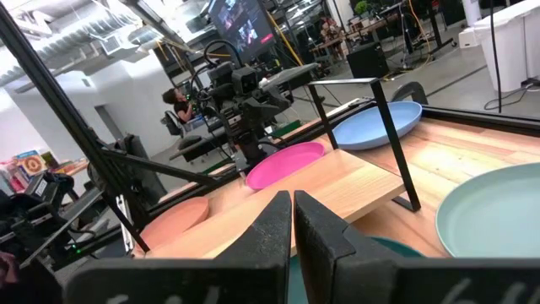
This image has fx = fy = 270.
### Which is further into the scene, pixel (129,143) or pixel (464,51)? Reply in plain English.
Pixel (464,51) lies farther out.

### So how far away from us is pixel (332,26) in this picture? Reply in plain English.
Looks like 13.9 feet.

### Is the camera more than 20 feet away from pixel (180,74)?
No

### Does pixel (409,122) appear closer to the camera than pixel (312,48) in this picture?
Yes

